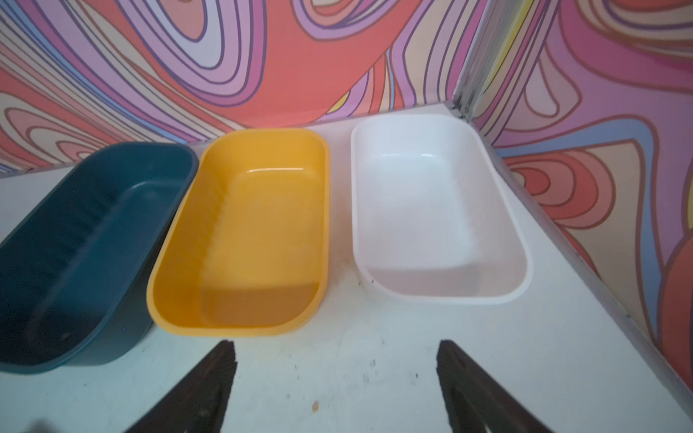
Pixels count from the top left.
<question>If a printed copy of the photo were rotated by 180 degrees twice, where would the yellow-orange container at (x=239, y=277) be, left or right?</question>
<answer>Left.</answer>
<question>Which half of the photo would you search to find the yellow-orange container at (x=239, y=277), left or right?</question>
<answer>Left.</answer>
